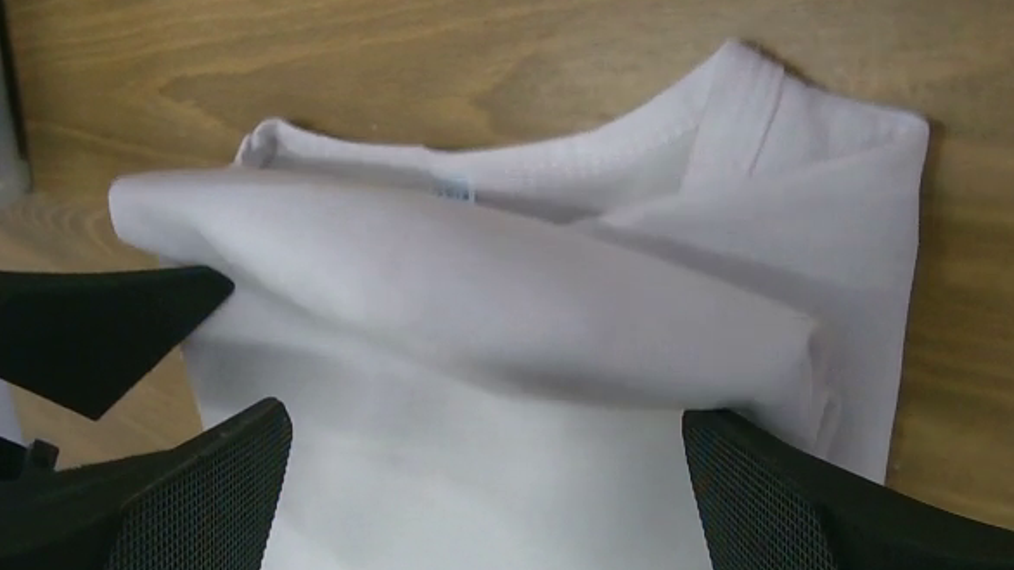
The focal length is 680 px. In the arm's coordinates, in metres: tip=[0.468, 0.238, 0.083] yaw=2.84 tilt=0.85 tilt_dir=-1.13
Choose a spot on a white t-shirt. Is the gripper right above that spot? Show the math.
White t-shirt: at (488, 330)
Going straight down, the gripper lands at: (623, 337)
Gap right in the picture ≈ -0.002 m
Gap up in the picture ≈ 0.017 m
Picture right, in the arm's axes = (cos(yaw), sin(yaw)) = (cos(2.84), sin(2.84)) = (-0.955, 0.297)
Picture up, in the arm's axes = (-sin(yaw), cos(yaw)) = (-0.297, -0.955)
Move = gap right · picture right + gap up · picture up = -0.002 · (-0.955, 0.297) + 0.017 · (-0.297, -0.955) = (-0.003, -0.017) m
New position = tip + move = (0.468, 0.238) + (-0.003, -0.017) = (0.465, 0.221) m
Length of the move = √((-0.003)² + (-0.017)²) = 0.017 m
Lined up (within 0.02 m)? 0.017 < 0.02, so yes
